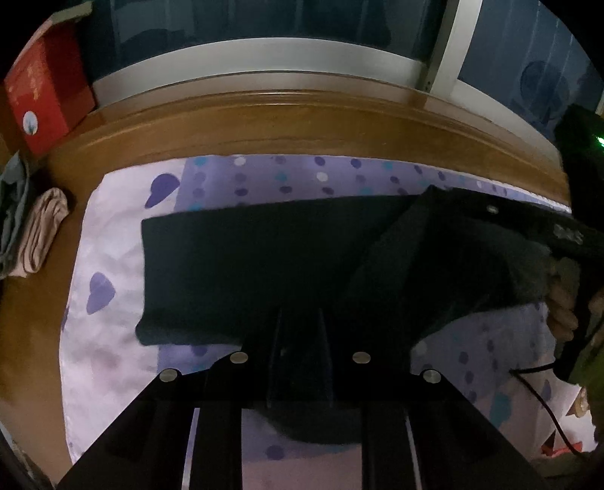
Q1. Looking at this photo, what's the depth of point <249, 441> (millimetres)?
A1. 116 millimetres

Q2. Looking at this photo, what's the depth of point <171, 322> (millimetres)?
A2. 146 millimetres

Q3. Looking at this photo, what's the depth of point <245, 233> (millimetres)?
A3. 178 millimetres

Q4. Looking at this photo, what's the depth of point <173, 340> (millimetres)?
A4. 142 millimetres

Q5. Looking at this photo, what's the depth of point <244, 180> (millimetres)?
A5. 208 millimetres

